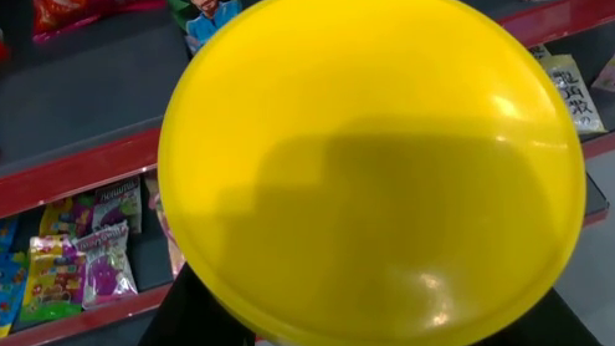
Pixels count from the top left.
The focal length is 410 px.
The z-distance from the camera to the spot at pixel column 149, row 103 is 391 millimetres.
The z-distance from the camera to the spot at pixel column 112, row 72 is 428 millimetres.
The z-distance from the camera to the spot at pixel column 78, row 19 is 470 millimetres.
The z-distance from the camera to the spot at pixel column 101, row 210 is 821 millimetres.
